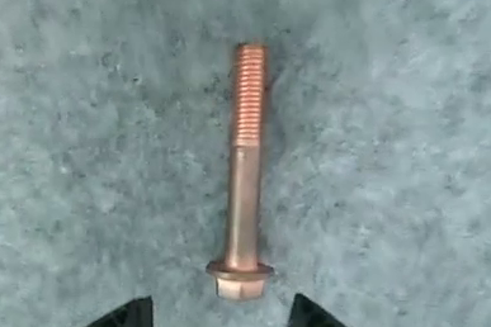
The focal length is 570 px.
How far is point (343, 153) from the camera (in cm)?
17.9
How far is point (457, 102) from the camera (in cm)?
17.8
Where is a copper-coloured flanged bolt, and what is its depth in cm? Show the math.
Location: (242, 164)
Opposite edges: (240, 44), (240, 298)
Span in pixels = 298 - 44 = 254 px
Real span ≈ 7.5 cm
Depth = focal length · real span / span in pixels = 570 · 7.5 / 254 = 16.8 cm
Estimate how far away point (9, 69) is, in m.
0.170
